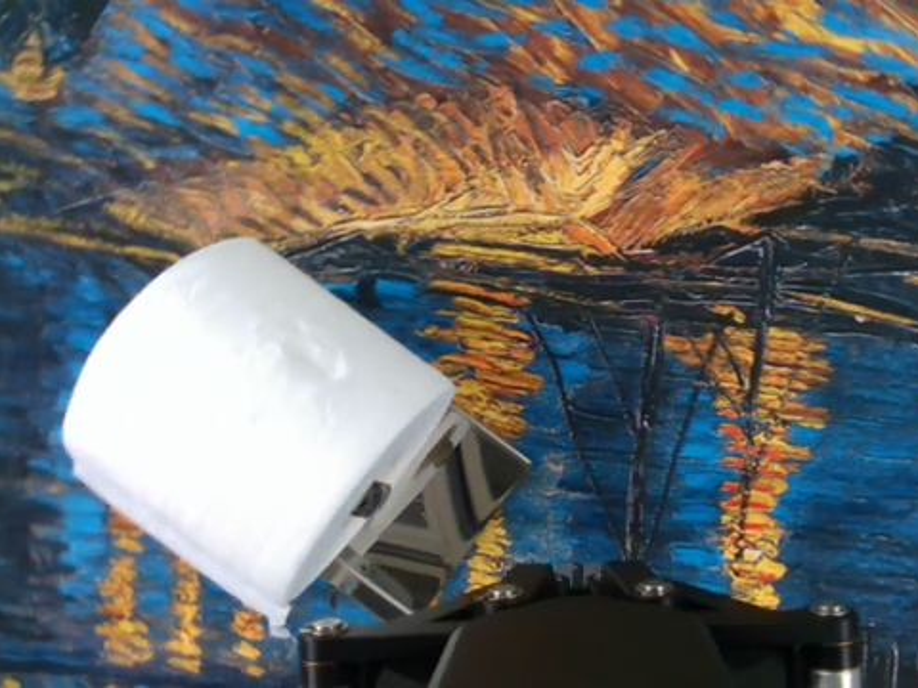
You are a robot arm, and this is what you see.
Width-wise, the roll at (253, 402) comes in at 11.0 centimetres.
